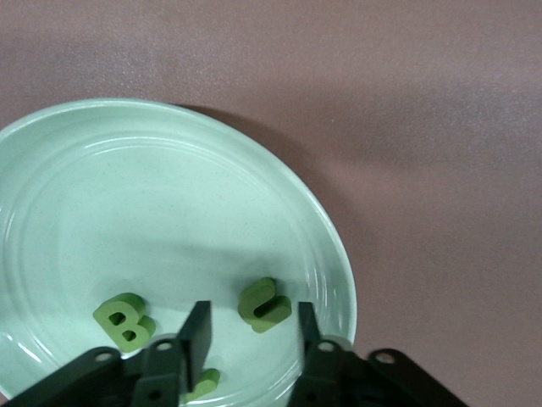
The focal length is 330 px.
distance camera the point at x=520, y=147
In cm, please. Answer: From where the picture was taken, the point at x=520, y=147 is about 14.9 cm away.
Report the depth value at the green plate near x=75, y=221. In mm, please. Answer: The green plate near x=75, y=221 sits 169 mm from the camera.
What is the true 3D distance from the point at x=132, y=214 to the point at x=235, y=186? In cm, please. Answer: The direct distance between the point at x=132, y=214 and the point at x=235, y=186 works out to 5.6 cm.
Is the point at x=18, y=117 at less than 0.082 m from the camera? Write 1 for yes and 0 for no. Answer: 0
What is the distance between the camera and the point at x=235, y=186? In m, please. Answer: The distance between the lens and the point at x=235, y=186 is 0.156 m.
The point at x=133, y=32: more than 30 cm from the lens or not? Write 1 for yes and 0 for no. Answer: 0
